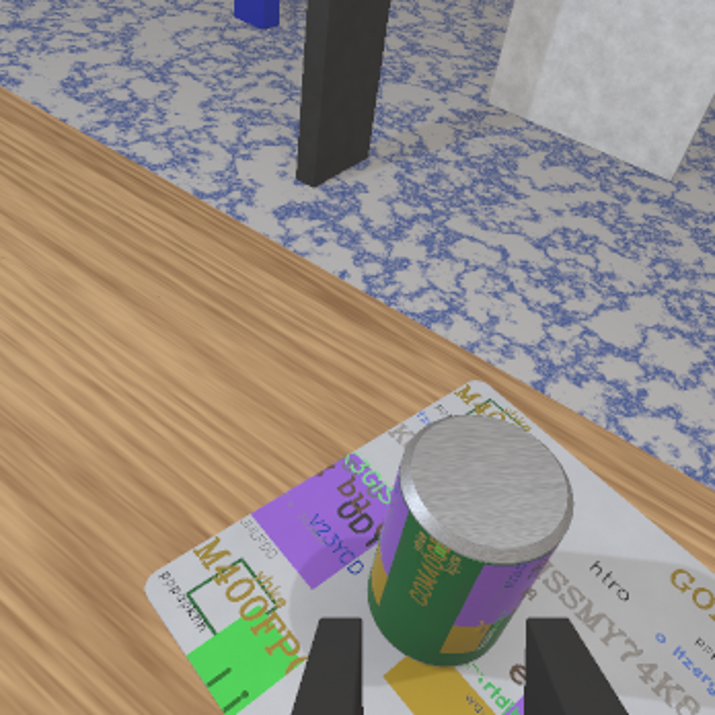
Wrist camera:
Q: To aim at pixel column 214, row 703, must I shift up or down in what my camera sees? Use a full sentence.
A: Pointing the TCP at pixel column 214, row 703 means moving it in the image down.
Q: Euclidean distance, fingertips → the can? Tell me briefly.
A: Distance from the fingertips to the can: 13.5 centimetres.
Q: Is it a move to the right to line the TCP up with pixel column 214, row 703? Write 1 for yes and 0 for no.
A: 0
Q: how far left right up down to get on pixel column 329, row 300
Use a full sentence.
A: Before approaching pixel column 329, row 300, the arm must first move 5.4 centimetres left and 4.8 centimetres up.
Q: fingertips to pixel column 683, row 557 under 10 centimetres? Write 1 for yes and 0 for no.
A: 0
